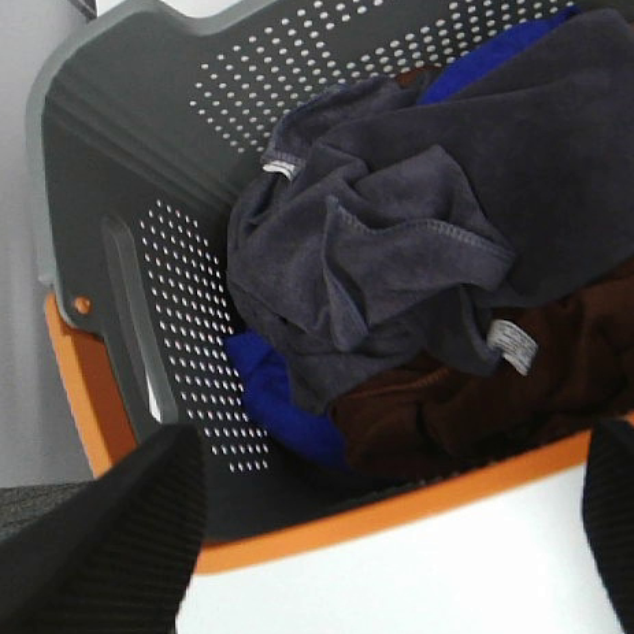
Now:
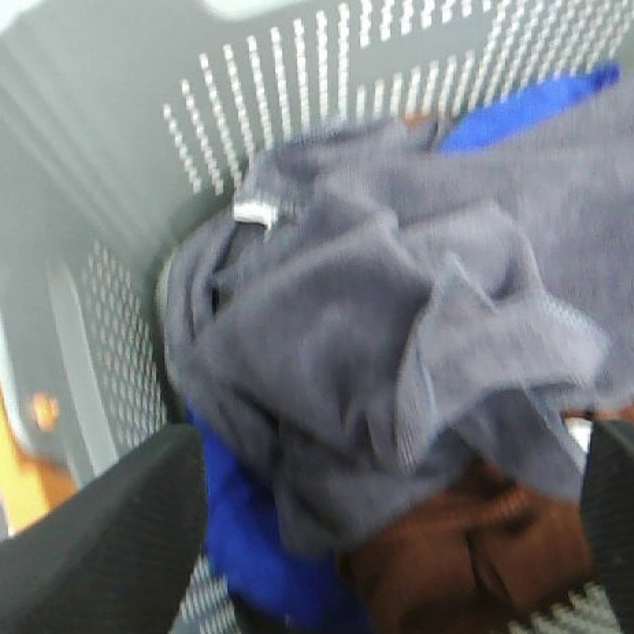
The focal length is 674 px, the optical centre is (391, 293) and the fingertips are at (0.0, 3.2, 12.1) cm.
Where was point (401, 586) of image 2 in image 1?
[359, 434]
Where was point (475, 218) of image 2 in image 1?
[423, 160]
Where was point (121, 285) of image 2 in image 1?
[186, 227]
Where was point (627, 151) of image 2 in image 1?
[564, 87]
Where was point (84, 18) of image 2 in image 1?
[109, 55]
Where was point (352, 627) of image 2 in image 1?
[341, 462]
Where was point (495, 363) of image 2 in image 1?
[408, 274]
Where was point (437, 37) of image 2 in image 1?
[395, 9]
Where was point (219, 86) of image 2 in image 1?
[225, 80]
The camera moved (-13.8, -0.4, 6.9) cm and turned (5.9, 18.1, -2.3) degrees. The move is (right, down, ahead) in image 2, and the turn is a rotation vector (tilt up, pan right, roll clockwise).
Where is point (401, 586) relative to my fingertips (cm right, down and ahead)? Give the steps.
In image 1: (359, 434)
Lens distortion: small
Without the rotation = (359, 434) rotated by (-5.9, -18.1, 2.3) degrees = (122, 516)
Parallax in x = 122 - 401 = -279 px
Pixels from centre = 122 - 391 = -269 px
Depth = (focal length * move right - pixels from centre * move ahead) / parallax = (674 * (-13.8) - (-269) * 6.9) / (-279) = (-9301.2 - (-1856.1)) / (-279) = -7445.1 / (-279) = 26.7 cm
Right of the camera = (x - centre x) * depth / focal length = (401 - 391) * 26.7 / 674 = 0.4 cm
Down from the camera = (y - centre y) * depth / focal length = (586 - 293) * 26.7 / 674 = 11.6 cm
Offset = (right, down, depth) - fingertips = (0.4, 11.6, 26.7) - (0.0, 3.2, 12.1) = (0.4, 8.4, 14.6) cm
Between the fingers? no
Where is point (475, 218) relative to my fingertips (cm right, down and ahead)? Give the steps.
In image 1: (423, 160)
Lens distortion: small
Without the rotation = (423, 160) rotated by (-5.9, -18.1, 2.3) degrees = (211, 225)
Parallax in x = 211 - 475 = -264 px
Pixels from centre = 211 - 391 = -180 px
Depth = (focal length * move right - pixels from centre * move ahead) / parallax = (674 * (-13.8) - (-180) * 6.9) / (-264) = (-9301.2 - (-1242)) / (-264) = -8059.2 / (-264) = 30.5 cm
Right of the camera = (x - centre x) * depth / focal length = (475 - 391) * 30.5 / 674 = 3.8 cm
Down from the camera = (y - centre y) * depth / focal length = (218 - 293) * 30.5 / 674 = -3.4 cm
Offset = (right, down, depth) - fingertips = (3.8, -3.4, 30.5) - (0.0, 3.2, 12.1) = (3.8, -6.6, 18.4) cm
Between the fingers? no
